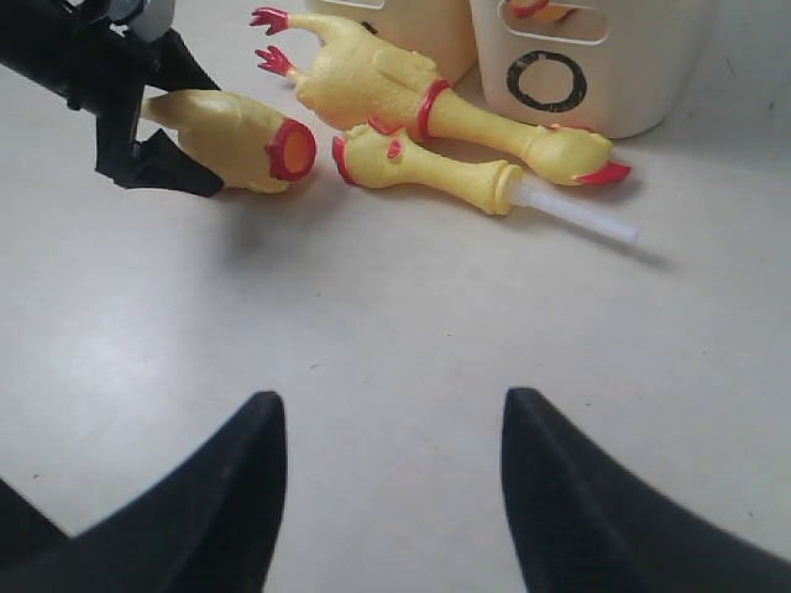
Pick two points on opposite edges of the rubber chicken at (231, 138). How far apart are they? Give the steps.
Real size ≈ 13.8 cm
Edge pixels: (151, 98), (304, 175)
Apparent size = sqrt((304 - 151)^2 + (175 - 98)^2) = 171 px
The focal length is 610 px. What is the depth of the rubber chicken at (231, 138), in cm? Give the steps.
Distance = focal length * real size / apparent size = 610 * 13.8 / 171 = 49.2 cm
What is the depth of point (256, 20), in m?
0.59
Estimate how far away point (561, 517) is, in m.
0.09
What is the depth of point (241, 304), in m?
0.46
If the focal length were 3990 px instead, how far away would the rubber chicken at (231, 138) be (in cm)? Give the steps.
Distance = focal length * real size / apparent size = 3990 * 13.8 / 171 = 322.0 cm
